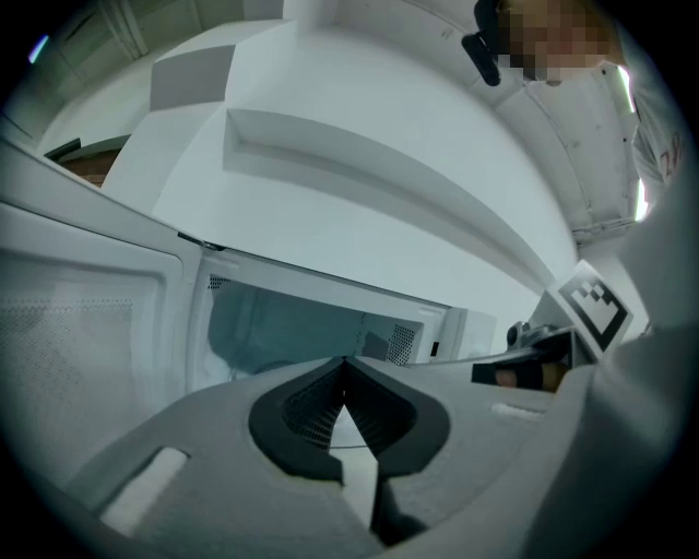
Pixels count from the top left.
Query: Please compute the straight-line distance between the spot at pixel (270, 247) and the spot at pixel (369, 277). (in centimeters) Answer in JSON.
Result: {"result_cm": 34.6}
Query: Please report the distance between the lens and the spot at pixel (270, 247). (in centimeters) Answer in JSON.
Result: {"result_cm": 49.4}
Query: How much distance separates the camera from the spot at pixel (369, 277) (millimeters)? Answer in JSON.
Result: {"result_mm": 568}
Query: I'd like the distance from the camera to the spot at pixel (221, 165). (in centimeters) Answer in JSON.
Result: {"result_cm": 43.5}
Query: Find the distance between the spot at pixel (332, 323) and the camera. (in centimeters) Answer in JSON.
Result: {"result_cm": 44.5}
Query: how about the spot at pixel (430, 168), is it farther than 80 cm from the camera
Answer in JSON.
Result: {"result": false}
